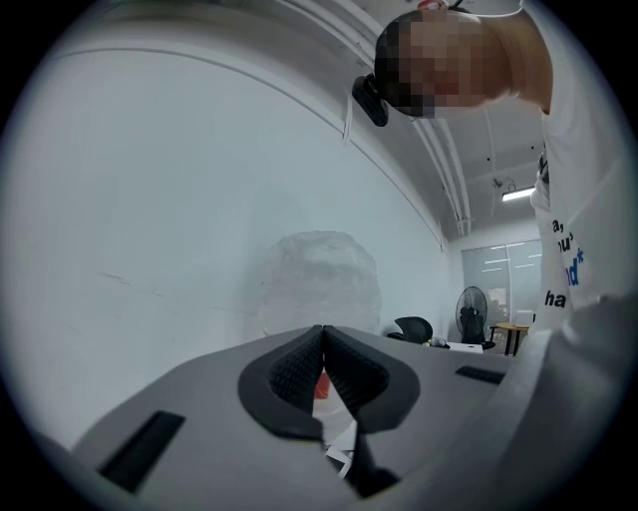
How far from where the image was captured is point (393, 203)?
1000 millimetres

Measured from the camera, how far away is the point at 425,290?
127.5 centimetres

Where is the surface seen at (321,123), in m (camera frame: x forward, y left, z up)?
(0.634, -0.007, 0.678)

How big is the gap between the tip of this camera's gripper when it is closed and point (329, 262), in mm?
136

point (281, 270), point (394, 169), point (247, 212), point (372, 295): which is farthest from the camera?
point (394, 169)

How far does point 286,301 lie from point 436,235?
8.290 ft

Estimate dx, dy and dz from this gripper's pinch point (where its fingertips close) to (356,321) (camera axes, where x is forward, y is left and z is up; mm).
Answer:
(125, -53, -60)

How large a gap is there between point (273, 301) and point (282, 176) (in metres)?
0.420

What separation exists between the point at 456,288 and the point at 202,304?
13.941 ft

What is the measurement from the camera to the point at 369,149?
0.902 m

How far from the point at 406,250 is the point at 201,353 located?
1.239m

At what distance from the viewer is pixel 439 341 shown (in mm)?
1092

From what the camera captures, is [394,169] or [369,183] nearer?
[369,183]

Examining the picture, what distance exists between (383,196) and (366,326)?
0.906 meters

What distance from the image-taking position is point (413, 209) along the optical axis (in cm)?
132.2

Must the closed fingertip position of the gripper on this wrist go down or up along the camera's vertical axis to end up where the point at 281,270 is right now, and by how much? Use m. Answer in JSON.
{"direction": "up", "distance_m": 0.027}

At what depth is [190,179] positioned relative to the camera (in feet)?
0.961

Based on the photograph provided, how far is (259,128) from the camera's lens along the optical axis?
42.4 centimetres

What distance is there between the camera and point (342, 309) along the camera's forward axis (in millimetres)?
229

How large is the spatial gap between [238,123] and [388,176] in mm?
1045

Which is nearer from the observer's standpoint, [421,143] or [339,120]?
[339,120]

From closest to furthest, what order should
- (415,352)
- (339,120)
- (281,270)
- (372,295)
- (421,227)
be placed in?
(415,352)
(281,270)
(372,295)
(339,120)
(421,227)

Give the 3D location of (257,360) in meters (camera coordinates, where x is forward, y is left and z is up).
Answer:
(0.061, 0.031, -0.052)

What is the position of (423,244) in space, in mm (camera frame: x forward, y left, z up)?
(1378, -1066, 103)

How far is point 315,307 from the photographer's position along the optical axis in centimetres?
21.6

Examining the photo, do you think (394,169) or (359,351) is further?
(394,169)

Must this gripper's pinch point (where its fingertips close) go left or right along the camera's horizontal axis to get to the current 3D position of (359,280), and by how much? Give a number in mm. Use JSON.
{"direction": "right", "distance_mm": 62}
